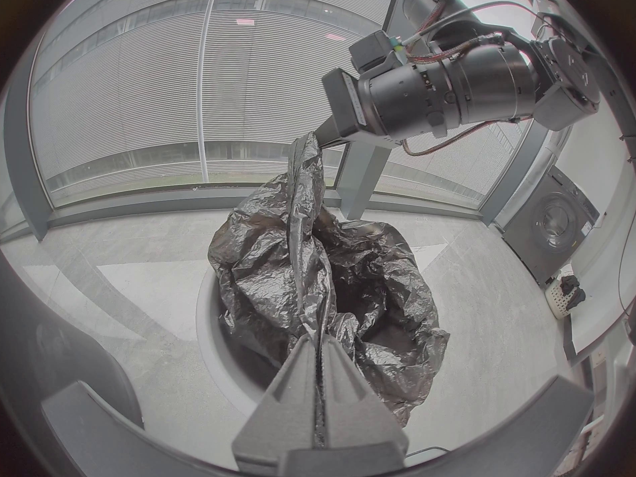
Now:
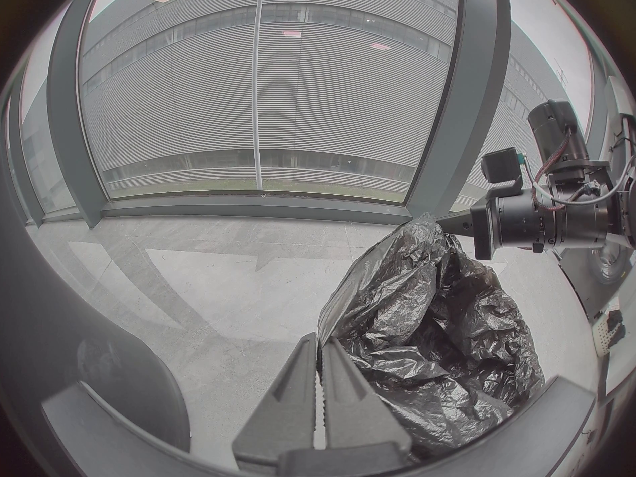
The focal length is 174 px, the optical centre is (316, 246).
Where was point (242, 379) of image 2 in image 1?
[178, 361]
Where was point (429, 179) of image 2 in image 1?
[353, 161]
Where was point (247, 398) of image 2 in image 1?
[184, 378]
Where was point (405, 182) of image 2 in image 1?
[334, 166]
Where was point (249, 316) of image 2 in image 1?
[181, 303]
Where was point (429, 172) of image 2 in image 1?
[354, 155]
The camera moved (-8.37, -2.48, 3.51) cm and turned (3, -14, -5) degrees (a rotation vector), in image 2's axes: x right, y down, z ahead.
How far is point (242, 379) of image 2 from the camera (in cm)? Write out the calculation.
Same point in image 1: (178, 361)
Lens distortion: too large to triangulate
Estimated depth ≈ 24.4 cm
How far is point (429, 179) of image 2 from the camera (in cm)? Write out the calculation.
Same point in image 1: (353, 161)
Lens distortion: too large to triangulate
Estimated depth ≈ 48.9 cm
